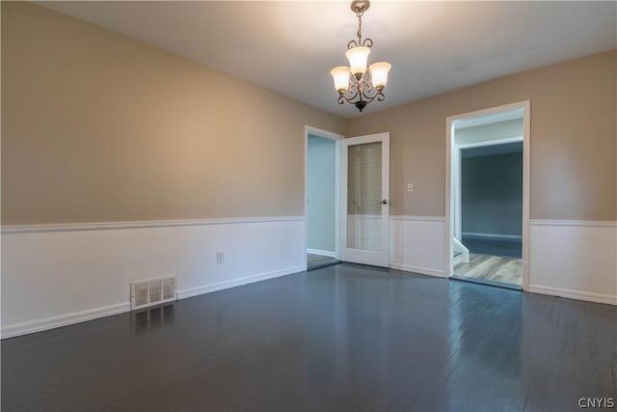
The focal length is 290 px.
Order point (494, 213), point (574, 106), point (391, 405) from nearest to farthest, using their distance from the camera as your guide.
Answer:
1. point (391, 405)
2. point (574, 106)
3. point (494, 213)

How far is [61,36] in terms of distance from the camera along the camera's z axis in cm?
236

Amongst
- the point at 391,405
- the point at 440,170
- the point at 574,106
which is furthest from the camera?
the point at 440,170

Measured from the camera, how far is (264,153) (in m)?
3.85

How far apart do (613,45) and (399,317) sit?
3300mm

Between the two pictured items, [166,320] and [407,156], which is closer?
[166,320]

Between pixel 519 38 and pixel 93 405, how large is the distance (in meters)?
4.07

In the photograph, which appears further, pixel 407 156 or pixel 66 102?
pixel 407 156

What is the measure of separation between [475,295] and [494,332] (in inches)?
39.1

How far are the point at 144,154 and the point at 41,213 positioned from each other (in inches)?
35.7

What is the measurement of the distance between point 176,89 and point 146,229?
57.2 inches

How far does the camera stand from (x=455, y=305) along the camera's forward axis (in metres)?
2.90

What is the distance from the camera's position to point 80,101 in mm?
2441

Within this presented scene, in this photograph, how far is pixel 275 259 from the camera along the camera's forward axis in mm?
3988

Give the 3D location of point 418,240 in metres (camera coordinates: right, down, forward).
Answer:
(1.61, 0.51, 4.27)

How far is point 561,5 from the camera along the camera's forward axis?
221 centimetres

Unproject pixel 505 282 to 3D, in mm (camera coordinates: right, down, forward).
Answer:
(2509, 969, 3729)

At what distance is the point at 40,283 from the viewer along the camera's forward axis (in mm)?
2281

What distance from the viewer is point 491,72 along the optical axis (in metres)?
3.38

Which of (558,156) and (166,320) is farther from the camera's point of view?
(558,156)

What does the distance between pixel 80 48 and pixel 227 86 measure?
4.53ft

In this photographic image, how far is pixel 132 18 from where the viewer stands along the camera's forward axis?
2428 millimetres

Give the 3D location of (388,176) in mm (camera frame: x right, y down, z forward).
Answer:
(1252, -465, 4555)
